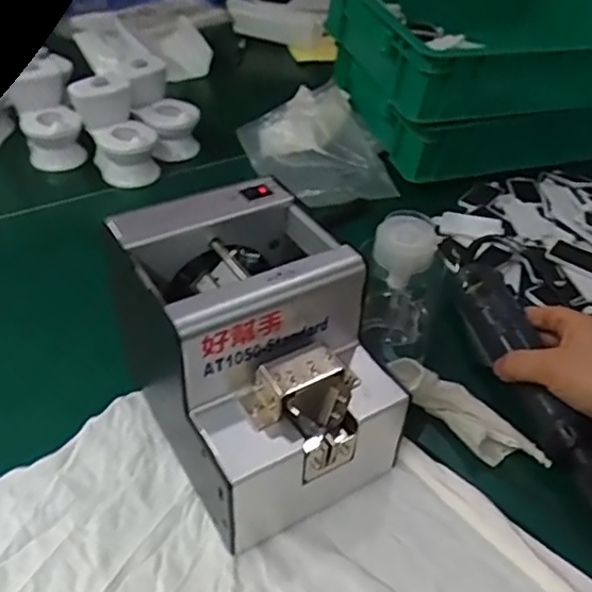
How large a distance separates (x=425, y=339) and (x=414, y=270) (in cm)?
9.1

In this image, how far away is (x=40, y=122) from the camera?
69.4 cm

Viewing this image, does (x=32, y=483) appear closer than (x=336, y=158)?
Yes

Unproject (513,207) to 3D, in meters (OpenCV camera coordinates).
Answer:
(0.232, -0.095, 0.656)

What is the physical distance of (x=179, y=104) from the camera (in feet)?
2.43

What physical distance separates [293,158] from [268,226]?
0.31 meters

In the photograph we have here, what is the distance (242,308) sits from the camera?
336 mm

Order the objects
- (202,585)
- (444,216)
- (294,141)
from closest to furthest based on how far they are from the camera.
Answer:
(202,585)
(444,216)
(294,141)

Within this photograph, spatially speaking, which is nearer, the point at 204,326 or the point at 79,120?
the point at 204,326

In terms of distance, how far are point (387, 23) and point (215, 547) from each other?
1.690 ft

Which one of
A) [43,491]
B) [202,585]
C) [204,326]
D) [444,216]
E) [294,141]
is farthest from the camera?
[294,141]

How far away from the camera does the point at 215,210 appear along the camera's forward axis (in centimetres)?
40.9

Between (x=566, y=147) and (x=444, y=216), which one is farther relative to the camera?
(x=566, y=147)

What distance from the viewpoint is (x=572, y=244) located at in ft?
2.02

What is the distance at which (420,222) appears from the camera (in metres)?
0.41

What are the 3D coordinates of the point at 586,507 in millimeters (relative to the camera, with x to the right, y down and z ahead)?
(186, 135, 394)

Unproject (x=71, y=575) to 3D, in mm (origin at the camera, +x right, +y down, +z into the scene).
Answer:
(-132, 165, 362)

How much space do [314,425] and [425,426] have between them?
133 mm

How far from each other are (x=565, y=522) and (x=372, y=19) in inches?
20.23

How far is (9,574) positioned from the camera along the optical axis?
360 mm

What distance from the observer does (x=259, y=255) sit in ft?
1.43

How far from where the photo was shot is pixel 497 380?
0.47m

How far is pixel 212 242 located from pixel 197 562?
7.86 inches
